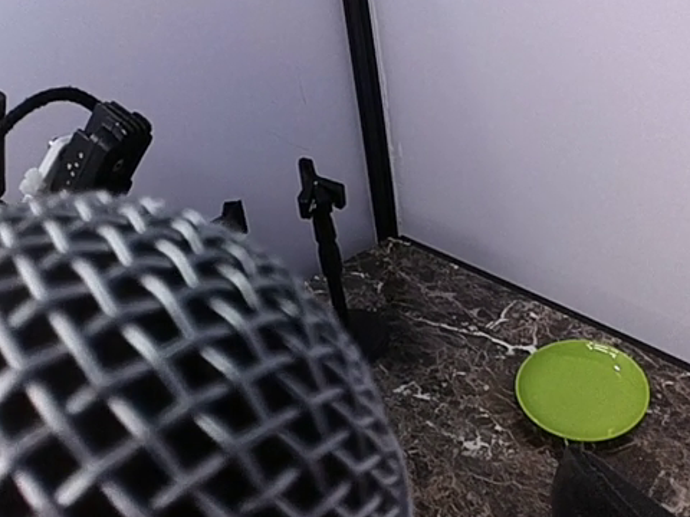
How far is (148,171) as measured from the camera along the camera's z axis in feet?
2.03

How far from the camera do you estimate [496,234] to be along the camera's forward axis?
0.70 m

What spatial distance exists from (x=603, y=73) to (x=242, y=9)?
48.0 centimetres

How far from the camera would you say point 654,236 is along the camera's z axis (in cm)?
49.2

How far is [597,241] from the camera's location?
1.846ft

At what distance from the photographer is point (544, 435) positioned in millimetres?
454

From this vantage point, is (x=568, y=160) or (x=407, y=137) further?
(x=407, y=137)

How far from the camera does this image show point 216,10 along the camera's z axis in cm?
59.9

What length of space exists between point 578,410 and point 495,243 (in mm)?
311

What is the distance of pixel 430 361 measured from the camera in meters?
0.58

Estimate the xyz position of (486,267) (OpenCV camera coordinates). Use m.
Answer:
(0.221, 0.015, 0.749)

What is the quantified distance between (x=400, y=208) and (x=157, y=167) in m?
0.43

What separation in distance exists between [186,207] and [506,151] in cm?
45.0

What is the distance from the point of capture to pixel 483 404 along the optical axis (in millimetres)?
508

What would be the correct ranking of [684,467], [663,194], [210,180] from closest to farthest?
[684,467]
[663,194]
[210,180]

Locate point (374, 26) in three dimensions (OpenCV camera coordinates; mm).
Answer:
(47, -369, 724)

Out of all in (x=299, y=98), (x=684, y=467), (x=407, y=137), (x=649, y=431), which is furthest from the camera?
(x=407, y=137)

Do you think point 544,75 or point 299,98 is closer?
point 544,75

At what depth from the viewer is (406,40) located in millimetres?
686

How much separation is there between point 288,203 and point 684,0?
617 millimetres

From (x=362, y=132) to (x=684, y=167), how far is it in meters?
0.53

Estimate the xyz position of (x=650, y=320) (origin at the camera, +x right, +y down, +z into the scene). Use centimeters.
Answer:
(38.3, 8.2, 53.5)

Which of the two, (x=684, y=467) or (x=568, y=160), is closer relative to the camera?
(x=684, y=467)
